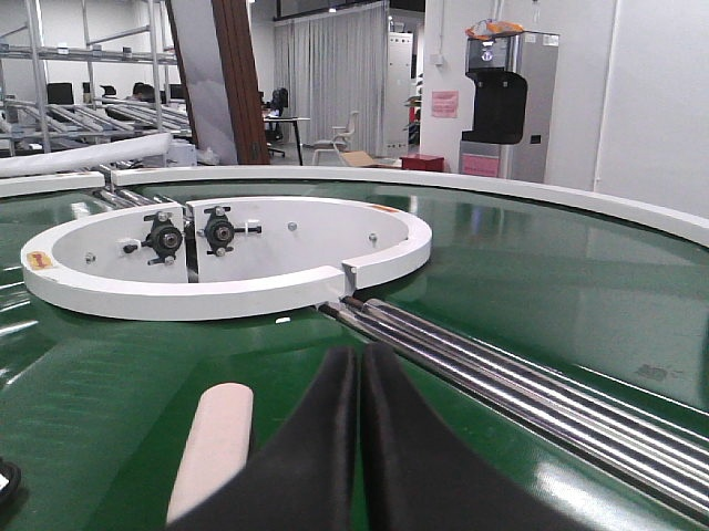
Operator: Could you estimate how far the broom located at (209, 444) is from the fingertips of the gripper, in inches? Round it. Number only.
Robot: 10
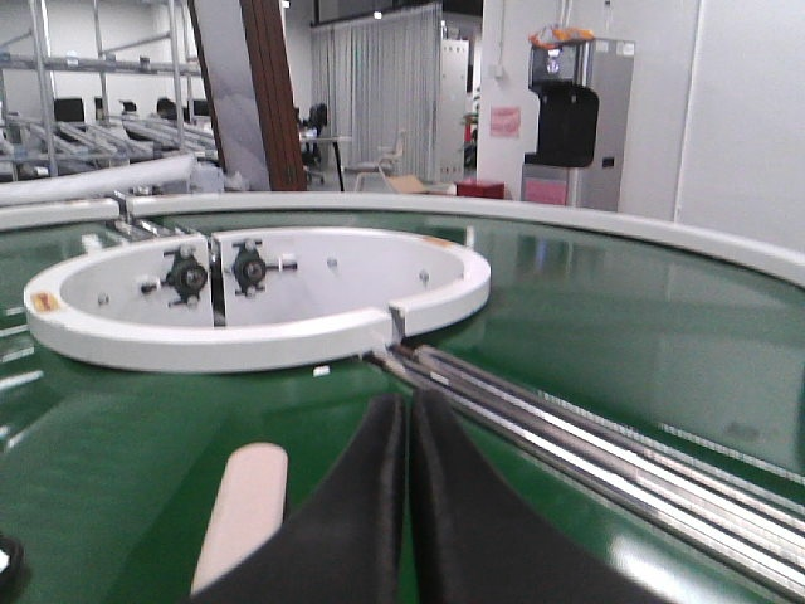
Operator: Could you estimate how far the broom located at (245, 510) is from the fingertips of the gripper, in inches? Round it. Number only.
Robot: 10
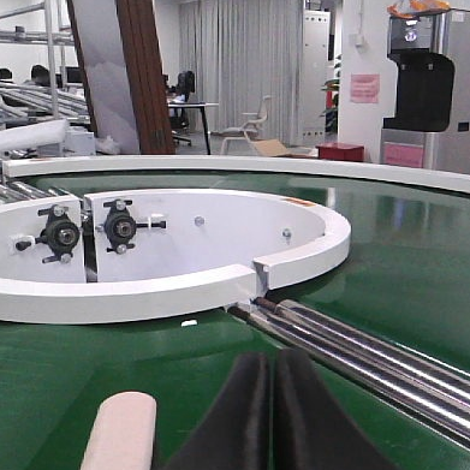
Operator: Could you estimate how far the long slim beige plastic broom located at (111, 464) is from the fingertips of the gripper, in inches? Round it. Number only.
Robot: 9
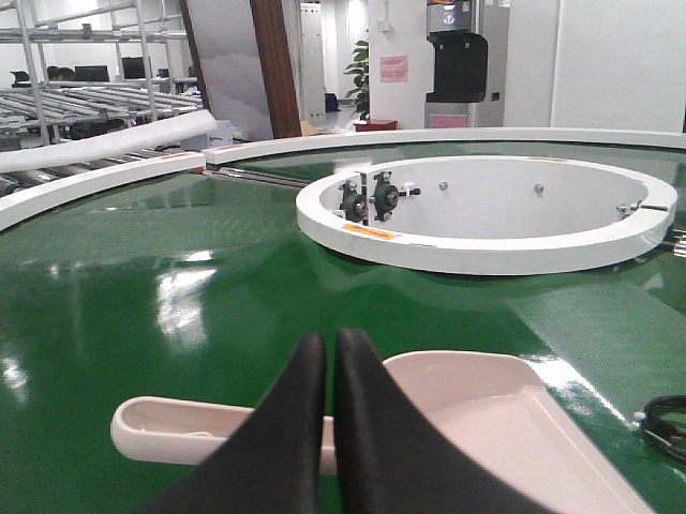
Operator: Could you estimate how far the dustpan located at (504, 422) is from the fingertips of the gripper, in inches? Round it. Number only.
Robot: 12
